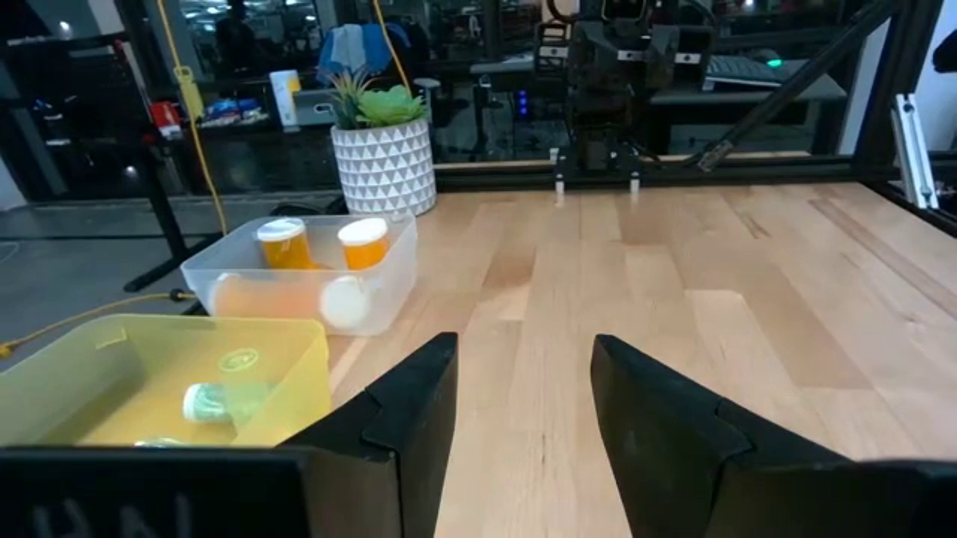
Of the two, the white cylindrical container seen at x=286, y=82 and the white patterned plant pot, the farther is the white cylindrical container.
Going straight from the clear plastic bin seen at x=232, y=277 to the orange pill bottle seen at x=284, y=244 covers 7.3 cm.
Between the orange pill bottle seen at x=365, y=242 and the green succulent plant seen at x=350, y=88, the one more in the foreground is the orange pill bottle.
